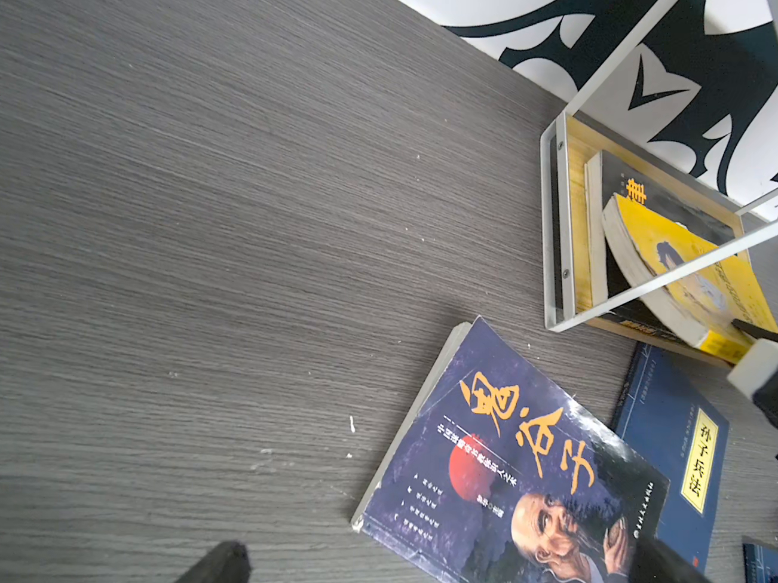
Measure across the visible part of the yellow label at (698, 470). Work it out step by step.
Physical span ≈ 8.8 cm
Opposite edges: (691, 504), (709, 417)
Span in the image = √((709 - 691)² + (504 - 417)²) = 89 px
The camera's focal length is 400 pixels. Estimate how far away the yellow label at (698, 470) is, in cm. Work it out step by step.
Depth = focal length · physical span / span in the image = 400 · 8.8 / 89 = 39.6 cm
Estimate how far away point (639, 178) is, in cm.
38.0
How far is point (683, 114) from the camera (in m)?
0.51
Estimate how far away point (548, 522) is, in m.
0.28
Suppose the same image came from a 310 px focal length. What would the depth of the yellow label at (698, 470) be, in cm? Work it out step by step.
Depth = focal length · physical span / span in the image = 310 · 8.8 / 89 = 30.7 cm
